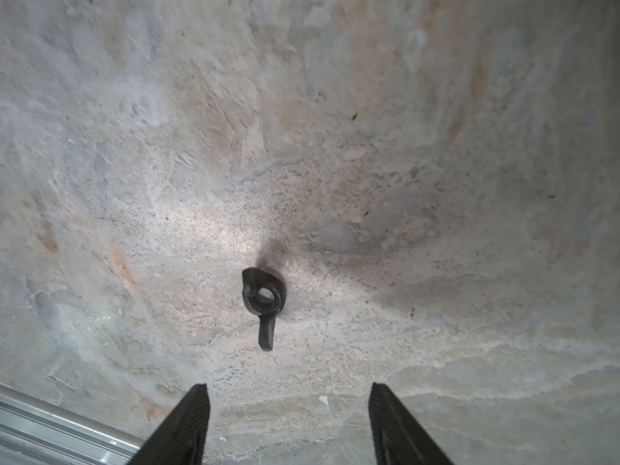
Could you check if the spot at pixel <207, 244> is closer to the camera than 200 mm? yes
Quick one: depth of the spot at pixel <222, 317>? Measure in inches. approx. 5.2 in
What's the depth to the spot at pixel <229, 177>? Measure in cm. approx. 10.9 cm
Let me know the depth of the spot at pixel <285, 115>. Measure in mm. approx. 100 mm
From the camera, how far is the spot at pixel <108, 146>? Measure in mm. approx. 108 mm
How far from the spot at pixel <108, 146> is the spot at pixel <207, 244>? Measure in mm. approx. 57 mm
